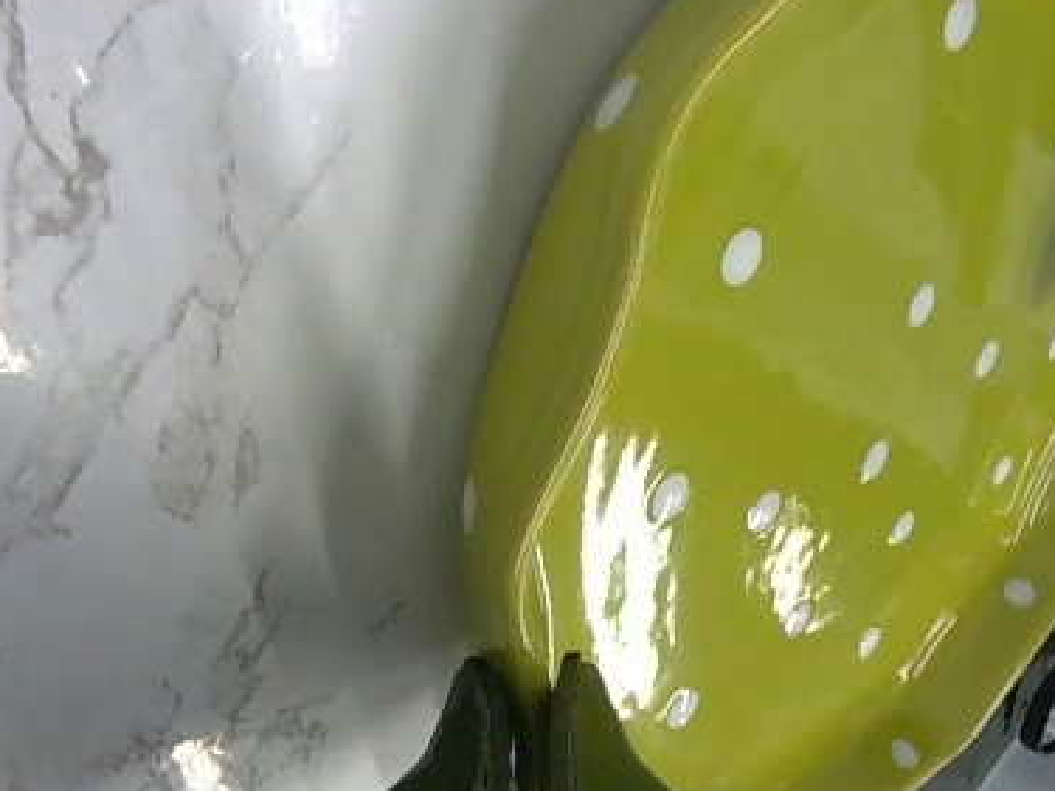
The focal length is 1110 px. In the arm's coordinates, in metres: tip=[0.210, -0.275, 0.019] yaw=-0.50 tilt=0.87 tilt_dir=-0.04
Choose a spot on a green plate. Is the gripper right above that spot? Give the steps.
Green plate: at (803, 468)
Spot straight below the gripper: (461, 650)
Offset right in the image ~ 0.068 m
Offset up in the image ~ 0.009 m
Image right, in the arm's axes = (cos(yaw), sin(yaw)) = (cos(-0.50), sin(-0.50)) = (0.878, -0.479)
Image up, in the arm's axes = (-sin(yaw), cos(yaw)) = (0.479, 0.878)
Move = offset right * image right + offset up * image up = 0.068 * (0.878, -0.479) + 0.009 * (0.479, 0.878) = (0.064, -0.025) m
Target = tip + move = (0.210, -0.275) + (0.064, -0.025) = (0.274, -0.300) m
Distance to move = sqrt(0.064**2 + (-0.025)**2) = 0.069 m
Lined up (within 0.02 m)? 0.069 >= 0.02, so no
